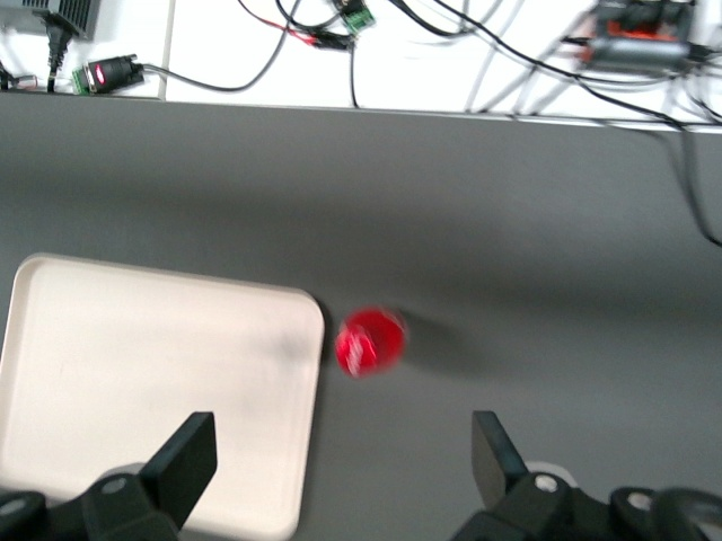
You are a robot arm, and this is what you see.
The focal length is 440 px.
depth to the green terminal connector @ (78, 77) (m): 0.522
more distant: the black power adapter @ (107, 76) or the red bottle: black power adapter
